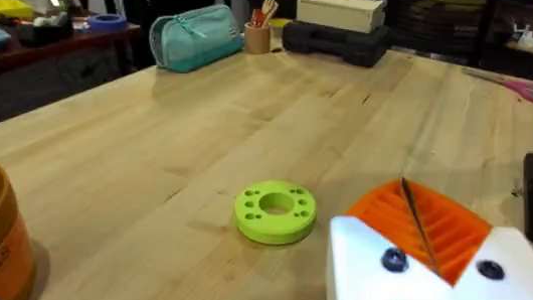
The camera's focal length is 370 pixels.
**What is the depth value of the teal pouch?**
roughly 29.8 inches

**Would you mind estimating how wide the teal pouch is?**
roughly 4.8 inches

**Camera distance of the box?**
roughly 33.6 inches

